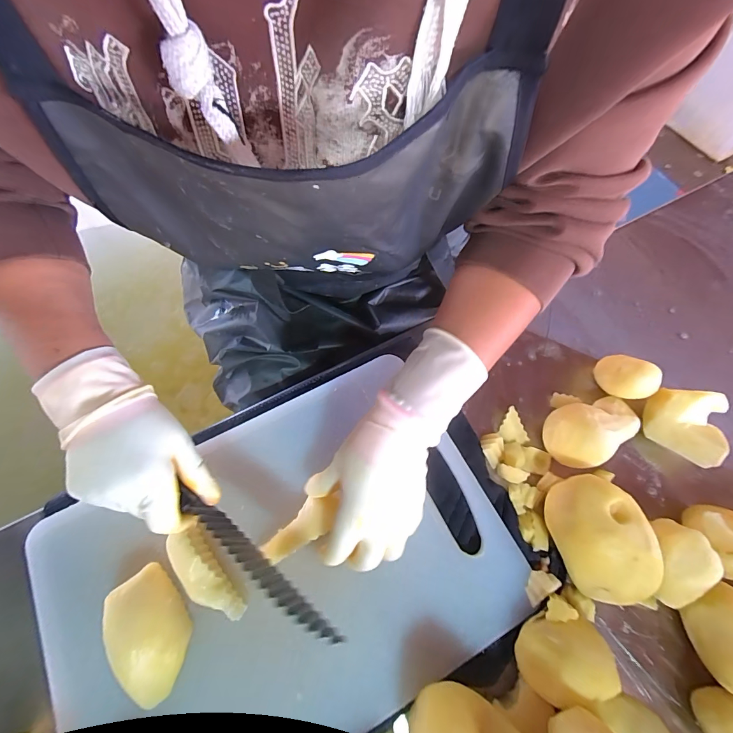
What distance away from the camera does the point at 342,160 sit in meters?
0.19

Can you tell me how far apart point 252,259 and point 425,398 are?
162mm

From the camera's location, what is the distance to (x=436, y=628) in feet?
0.99

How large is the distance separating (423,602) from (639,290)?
0.46 meters

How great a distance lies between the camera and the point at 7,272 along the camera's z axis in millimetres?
251

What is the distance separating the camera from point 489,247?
27.0 centimetres

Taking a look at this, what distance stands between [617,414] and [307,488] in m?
0.32

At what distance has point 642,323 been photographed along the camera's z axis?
1.451 ft

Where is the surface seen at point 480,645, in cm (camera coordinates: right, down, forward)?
(9.5, 23.3, 29.7)

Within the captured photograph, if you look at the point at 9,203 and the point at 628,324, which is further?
the point at 628,324

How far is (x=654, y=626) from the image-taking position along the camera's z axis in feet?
1.05

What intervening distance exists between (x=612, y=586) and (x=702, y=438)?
0.19 metres

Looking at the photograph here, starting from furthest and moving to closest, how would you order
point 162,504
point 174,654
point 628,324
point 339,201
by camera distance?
point 628,324
point 174,654
point 162,504
point 339,201

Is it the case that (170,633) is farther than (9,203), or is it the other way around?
(170,633)

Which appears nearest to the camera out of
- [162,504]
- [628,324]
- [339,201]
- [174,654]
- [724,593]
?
[339,201]

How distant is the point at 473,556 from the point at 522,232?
281 millimetres

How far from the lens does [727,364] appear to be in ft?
1.37

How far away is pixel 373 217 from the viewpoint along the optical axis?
20.2 cm

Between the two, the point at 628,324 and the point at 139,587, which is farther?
the point at 628,324

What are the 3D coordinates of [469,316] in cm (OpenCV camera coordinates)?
(7.9, -3.8, 27.2)

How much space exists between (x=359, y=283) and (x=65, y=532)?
1.179 ft

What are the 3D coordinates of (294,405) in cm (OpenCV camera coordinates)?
(-7.5, 4.1, 37.4)

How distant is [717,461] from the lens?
0.35 meters
